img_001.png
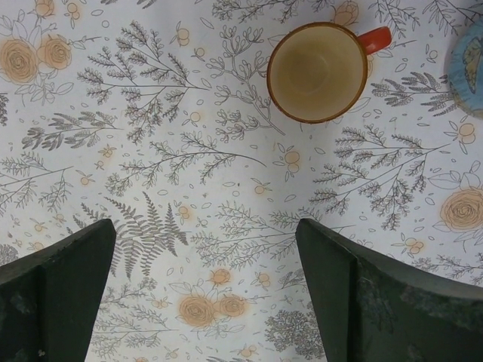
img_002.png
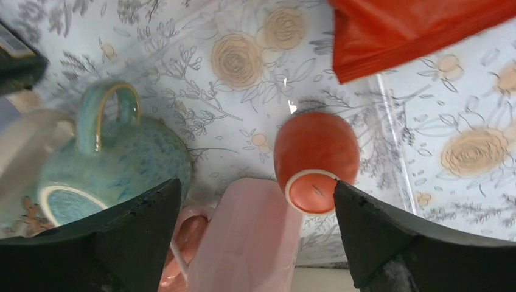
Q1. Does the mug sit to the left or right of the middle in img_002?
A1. left

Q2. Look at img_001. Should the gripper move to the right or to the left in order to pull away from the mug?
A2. left

